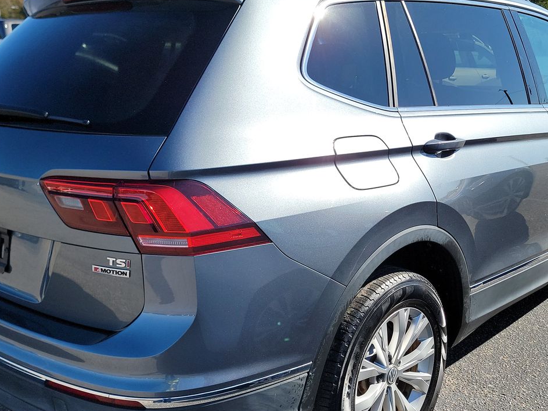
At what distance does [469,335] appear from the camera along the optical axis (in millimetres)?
3669

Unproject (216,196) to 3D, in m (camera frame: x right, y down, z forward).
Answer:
(-0.16, -0.02, 1.80)

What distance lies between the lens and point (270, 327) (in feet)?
6.19

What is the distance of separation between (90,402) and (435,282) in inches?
58.4

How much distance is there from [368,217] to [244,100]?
22.3 inches

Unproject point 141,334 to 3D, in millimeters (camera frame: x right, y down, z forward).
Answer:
(-361, 352, 1804)

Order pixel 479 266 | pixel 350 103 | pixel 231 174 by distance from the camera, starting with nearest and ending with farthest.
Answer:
1. pixel 231 174
2. pixel 350 103
3. pixel 479 266

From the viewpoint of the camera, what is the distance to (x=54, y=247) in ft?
6.40

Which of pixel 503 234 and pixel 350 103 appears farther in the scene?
pixel 503 234

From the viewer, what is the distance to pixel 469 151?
2.63 metres

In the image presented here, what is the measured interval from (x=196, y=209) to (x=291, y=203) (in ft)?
1.00

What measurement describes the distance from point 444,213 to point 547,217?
39.1 inches

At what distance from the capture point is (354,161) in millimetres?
2158

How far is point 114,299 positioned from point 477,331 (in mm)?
2552

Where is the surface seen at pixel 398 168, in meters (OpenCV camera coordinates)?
(0.44, -0.13, 2.30)

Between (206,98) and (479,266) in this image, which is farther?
(479,266)

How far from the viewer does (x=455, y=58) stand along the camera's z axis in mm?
2831

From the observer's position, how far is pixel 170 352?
177 centimetres

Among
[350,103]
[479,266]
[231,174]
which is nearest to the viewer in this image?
[231,174]

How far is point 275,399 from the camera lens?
1960 mm

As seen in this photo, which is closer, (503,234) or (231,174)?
(231,174)

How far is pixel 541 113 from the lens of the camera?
318 cm

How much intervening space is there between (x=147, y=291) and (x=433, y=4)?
1810 mm
